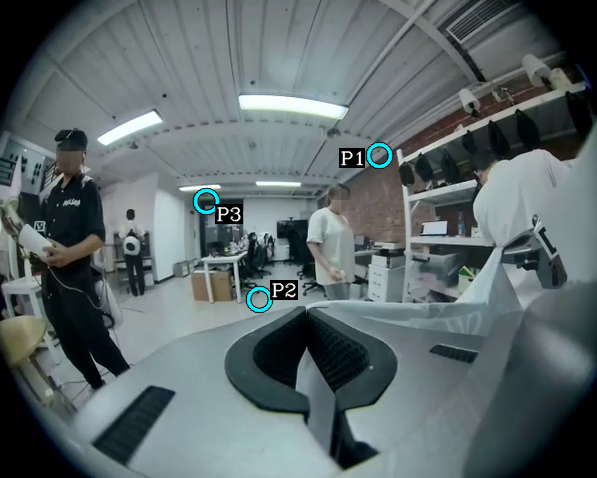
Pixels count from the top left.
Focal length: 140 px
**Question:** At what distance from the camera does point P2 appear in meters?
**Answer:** 2.21 m.

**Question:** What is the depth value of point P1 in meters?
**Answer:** 2.11 m.

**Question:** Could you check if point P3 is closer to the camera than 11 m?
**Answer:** Yes.

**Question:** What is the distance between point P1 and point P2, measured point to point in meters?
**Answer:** 3.25 m.

